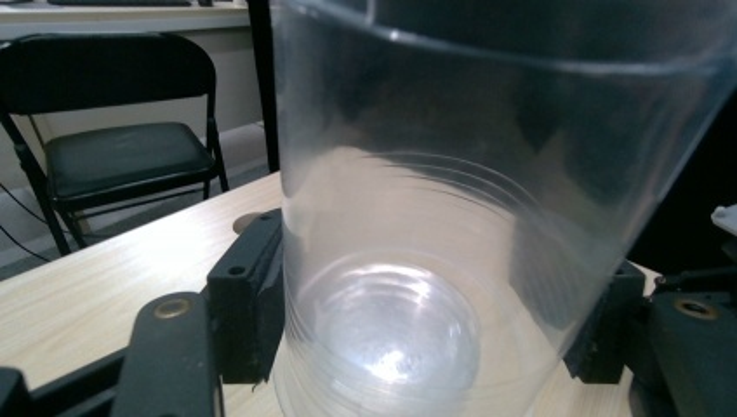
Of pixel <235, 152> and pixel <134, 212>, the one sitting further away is pixel <235, 152>.
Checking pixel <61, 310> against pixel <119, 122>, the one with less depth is pixel <61, 310>.
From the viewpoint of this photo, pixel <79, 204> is ninety-two centimetres away.
